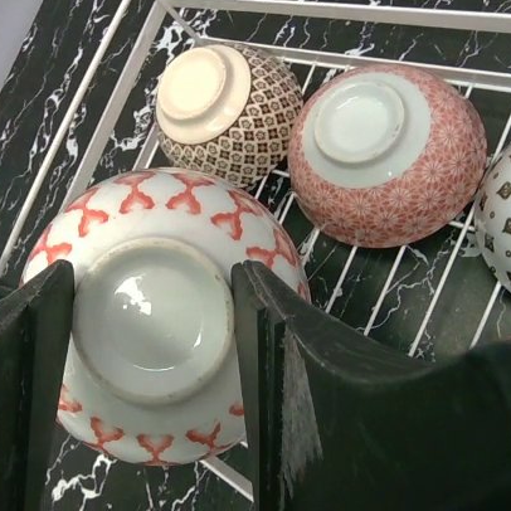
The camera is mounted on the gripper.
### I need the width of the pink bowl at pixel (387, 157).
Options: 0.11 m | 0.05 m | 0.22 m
0.11 m

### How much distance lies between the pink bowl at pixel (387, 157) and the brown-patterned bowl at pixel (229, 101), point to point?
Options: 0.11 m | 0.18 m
0.11 m

